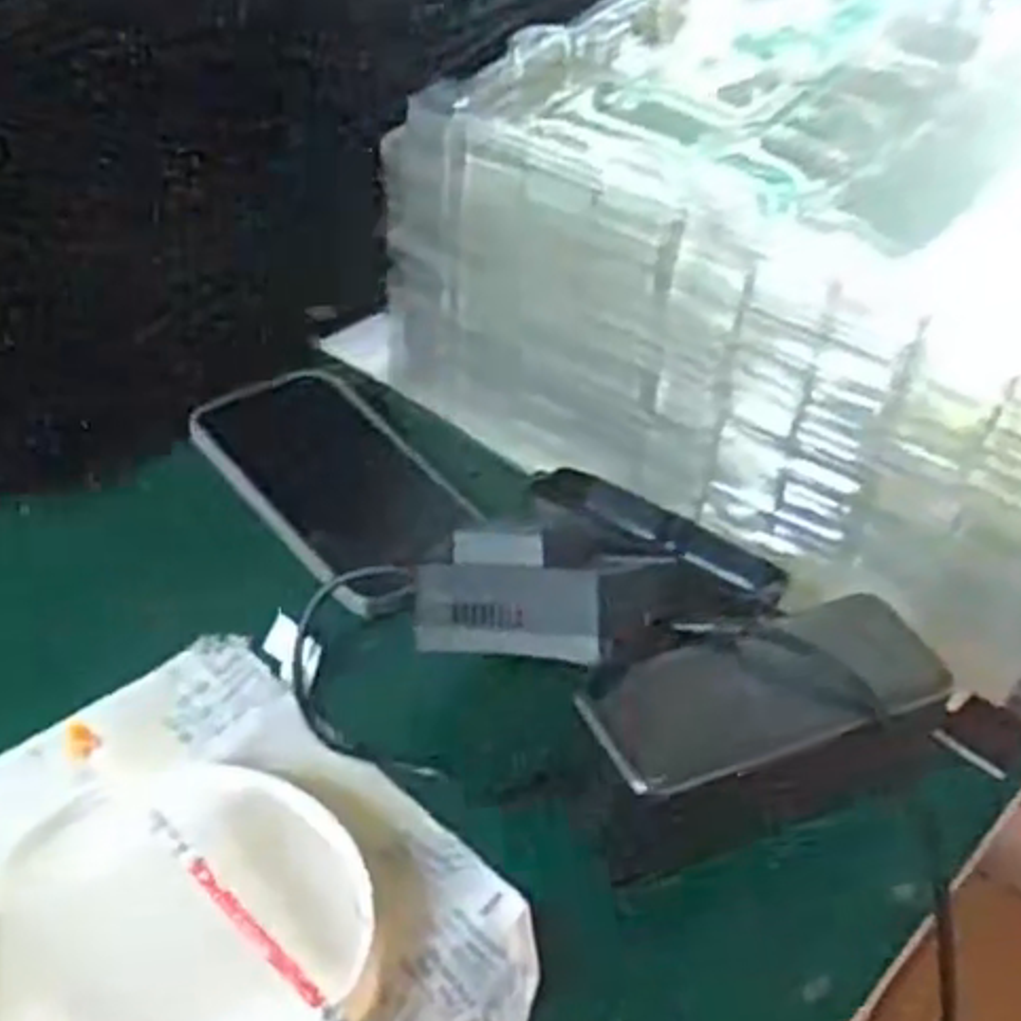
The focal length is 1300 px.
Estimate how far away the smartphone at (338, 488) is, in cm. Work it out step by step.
Opposite edges: (238, 390), (417, 568)
True size parallel to the image plane ≈ 11.1 cm
Apparent size = √((417 - 238)² + (568 - 390)²) = 252 px
Depth = focal length · true size / apparent size = 1300 · 11.1 / 252 = 57.3 cm
